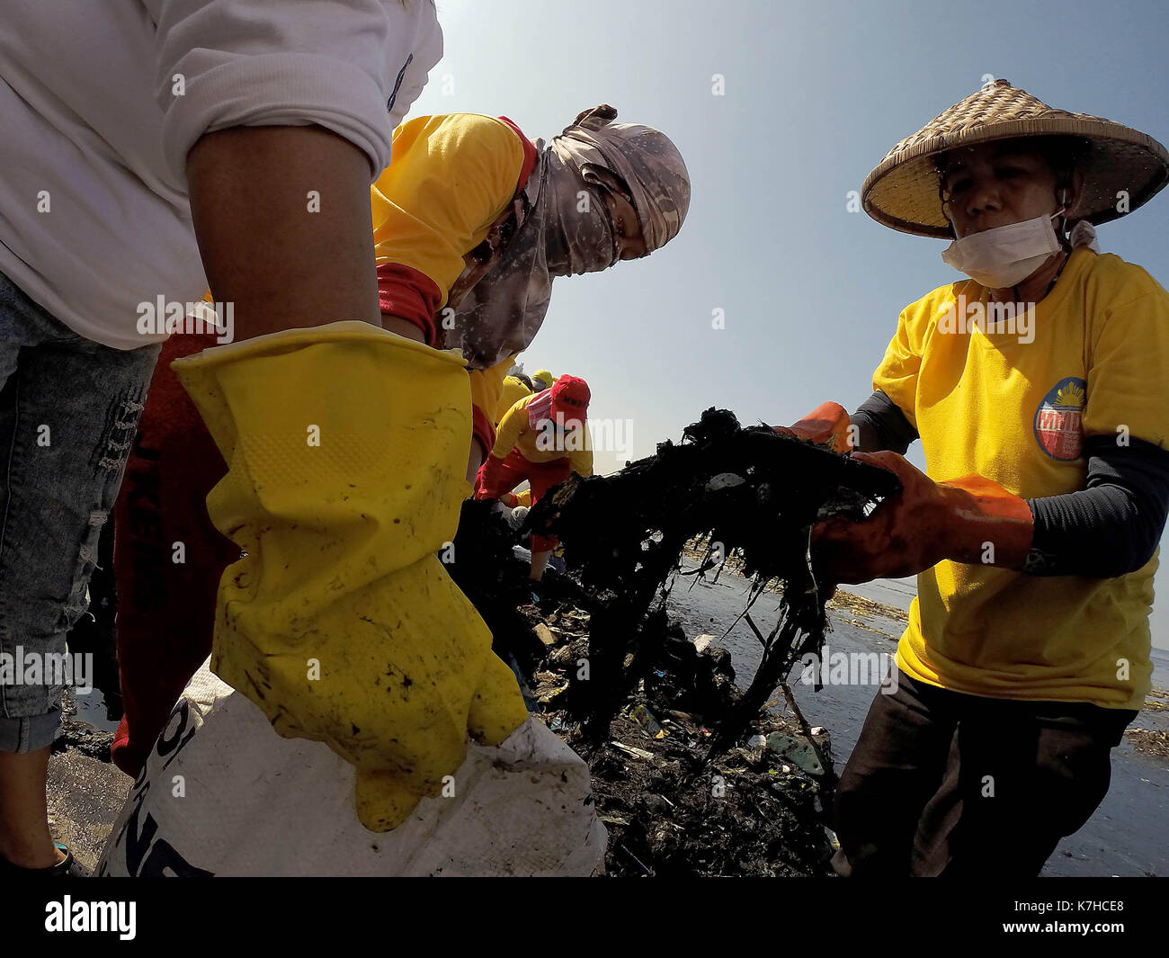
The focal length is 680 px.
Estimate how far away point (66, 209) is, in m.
0.478
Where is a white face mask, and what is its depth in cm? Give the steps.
Position in the image: (1004, 252)
Opposite edges: (947, 264), (1056, 237)
Apparent size = sqrt((1056 - 947)^2 + (264 - 237)^2) = 112 px
True size ≈ 14.6 cm
Distance from the camera = focal length * true size / apparent size = 680 * 14.6 / 112 = 88.6 cm
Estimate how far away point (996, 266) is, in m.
0.896
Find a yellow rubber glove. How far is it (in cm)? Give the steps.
Position in the image: (352, 553)
Opposite edges: (303, 329), (408, 813)
Apparent size = sqrt((408 - 303)^2 + (813 - 329)^2) = 495 px
True size ≈ 28.1 cm
Distance from the camera = focal length * true size / apparent size = 680 * 28.1 / 495 = 38.6 cm
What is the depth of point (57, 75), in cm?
43.6
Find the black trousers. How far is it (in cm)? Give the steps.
Position in the image: (970, 782)
Opposite edges: (834, 812), (1118, 744)
Apparent size = sqrt((1118 - 834)^2 + (812 - 744)^2) = 292 px
True size ≈ 35.8 cm
Distance from the camera = focal length * true size / apparent size = 680 * 35.8 / 292 = 83.4 cm
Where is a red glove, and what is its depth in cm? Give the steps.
Position in the image: (924, 526)
Opposite edges: (813, 543), (1030, 513)
Apparent size = sqrt((1030 - 813)^2 + (543 - 513)^2) = 219 px
True size ≈ 22.6 cm
Distance from the camera = focal length * true size / apparent size = 680 * 22.6 / 219 = 70.2 cm
